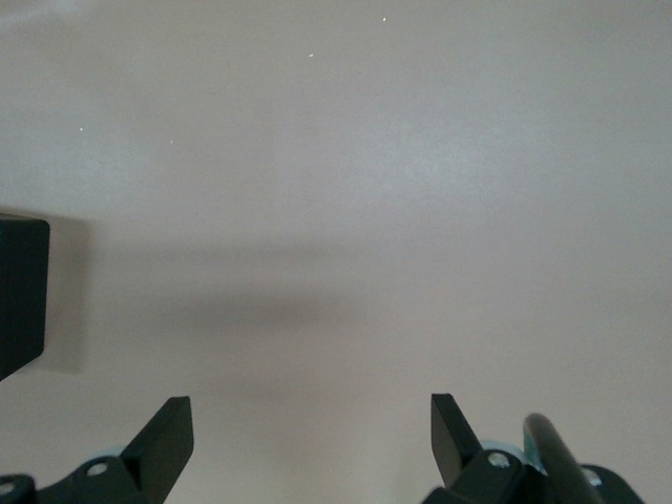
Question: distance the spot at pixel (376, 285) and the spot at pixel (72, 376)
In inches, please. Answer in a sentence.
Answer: The distance is about 20.4 inches.

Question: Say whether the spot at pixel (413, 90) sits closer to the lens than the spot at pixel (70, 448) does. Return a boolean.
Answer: True

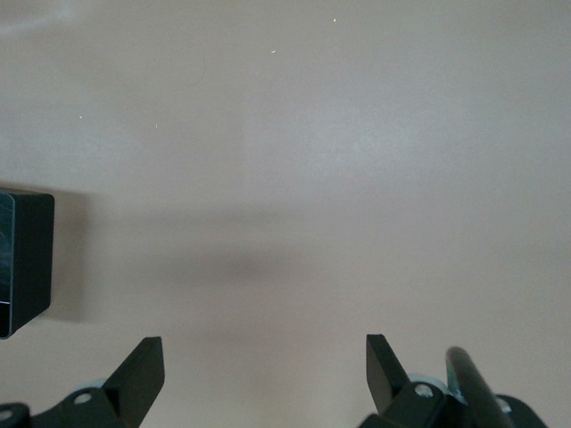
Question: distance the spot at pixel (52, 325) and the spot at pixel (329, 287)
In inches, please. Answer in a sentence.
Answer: The distance is about 21.3 inches.

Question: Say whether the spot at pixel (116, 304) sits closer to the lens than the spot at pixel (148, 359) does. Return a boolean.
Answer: False

